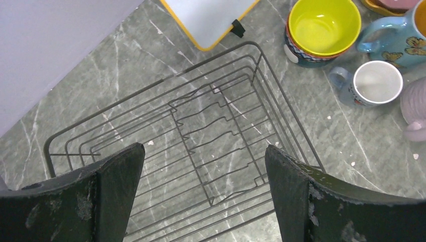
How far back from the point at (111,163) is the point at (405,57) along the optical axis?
9.7 inches.
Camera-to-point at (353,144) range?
16.0 inches.
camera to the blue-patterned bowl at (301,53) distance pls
14.4 inches.
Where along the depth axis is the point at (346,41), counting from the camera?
14.2 inches.
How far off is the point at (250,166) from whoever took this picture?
16.8 inches.
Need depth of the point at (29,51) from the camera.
16.9 inches.
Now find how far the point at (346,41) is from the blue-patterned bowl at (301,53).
3.0 inches.
